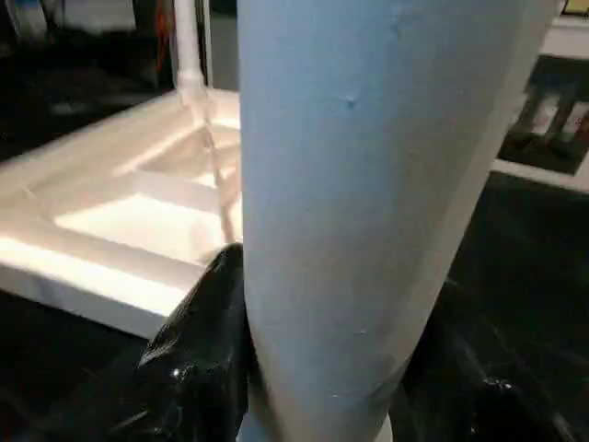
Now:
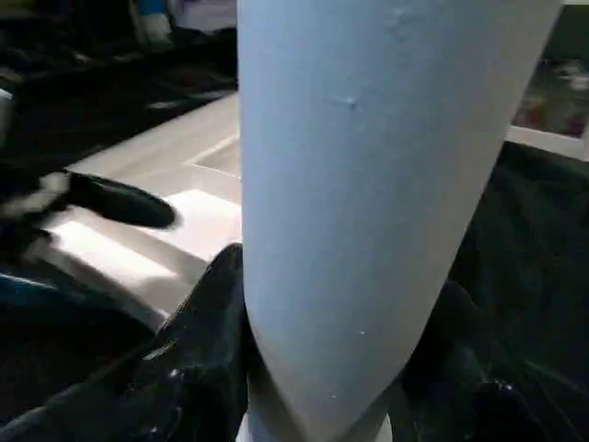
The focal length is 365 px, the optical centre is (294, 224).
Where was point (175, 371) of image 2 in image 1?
on the gripper
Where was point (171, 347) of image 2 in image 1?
on the gripper
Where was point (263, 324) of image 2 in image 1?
on the gripper
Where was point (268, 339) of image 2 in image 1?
on the gripper
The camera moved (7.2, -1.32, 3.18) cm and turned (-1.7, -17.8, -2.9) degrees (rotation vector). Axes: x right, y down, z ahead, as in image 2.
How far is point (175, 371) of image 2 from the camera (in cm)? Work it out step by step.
Match in image 1: it moves with the camera, so can't triangulate
Estimated depth ≈ 5.5 cm
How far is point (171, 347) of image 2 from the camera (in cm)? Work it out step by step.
Match in image 1: it moves with the camera, so can't triangulate
Estimated depth ≈ 5.9 cm
